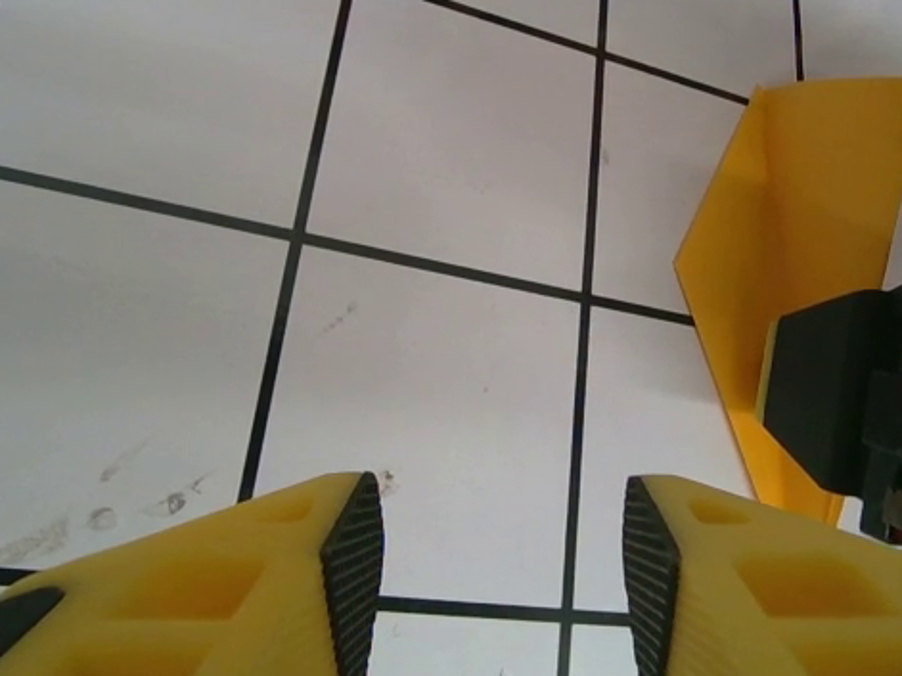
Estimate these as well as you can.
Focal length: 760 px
To bring the tool in line with the plane near (803, 228), nudge it right.
The plane near (803, 228) lies ahead of the gripper tips, along the gripper axis, by 19.4 cm.
